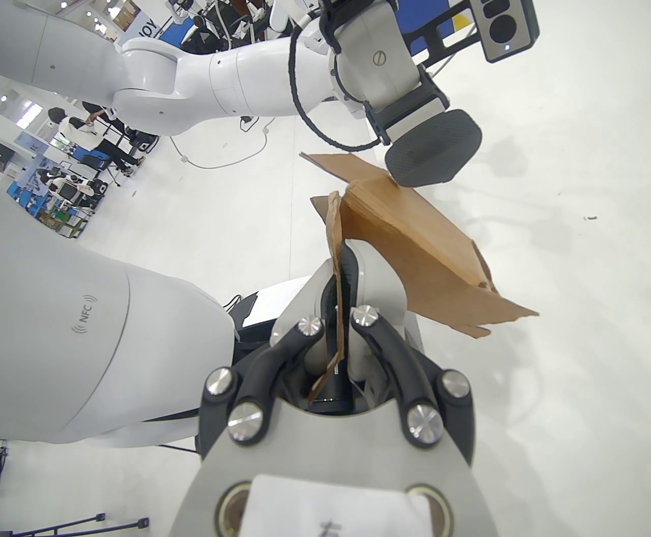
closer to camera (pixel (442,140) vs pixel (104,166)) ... pixel (442,140)
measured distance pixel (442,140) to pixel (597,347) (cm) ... 24
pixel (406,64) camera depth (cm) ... 16
